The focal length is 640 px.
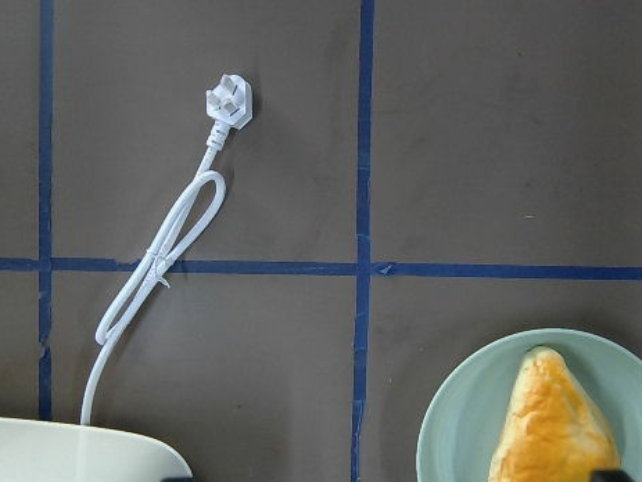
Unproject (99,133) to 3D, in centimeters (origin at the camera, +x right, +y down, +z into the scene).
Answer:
(-16.9, -8.2, 49.7)

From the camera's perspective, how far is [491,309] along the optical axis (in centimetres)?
48.7

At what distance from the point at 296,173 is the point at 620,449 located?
0.33 metres

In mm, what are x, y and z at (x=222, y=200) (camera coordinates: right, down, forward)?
(-75, -31, 492)

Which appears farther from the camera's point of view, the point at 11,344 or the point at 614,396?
the point at 11,344

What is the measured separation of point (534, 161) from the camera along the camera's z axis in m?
0.48

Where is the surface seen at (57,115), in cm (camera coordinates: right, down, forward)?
(-20.1, -9.6, 49.8)

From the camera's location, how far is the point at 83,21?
494 millimetres

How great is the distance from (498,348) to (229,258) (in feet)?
0.70

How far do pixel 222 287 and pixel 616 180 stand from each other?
31.1 cm

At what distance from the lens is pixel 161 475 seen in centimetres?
44.8

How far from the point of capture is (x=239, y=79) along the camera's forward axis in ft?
1.56

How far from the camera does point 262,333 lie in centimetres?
49.7

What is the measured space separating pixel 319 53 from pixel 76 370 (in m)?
0.31

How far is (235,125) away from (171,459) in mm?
251

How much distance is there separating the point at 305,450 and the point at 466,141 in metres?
0.27

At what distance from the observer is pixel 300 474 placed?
0.50m

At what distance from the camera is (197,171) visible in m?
0.49

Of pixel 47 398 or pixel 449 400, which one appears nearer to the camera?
pixel 449 400

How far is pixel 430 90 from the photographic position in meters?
0.48
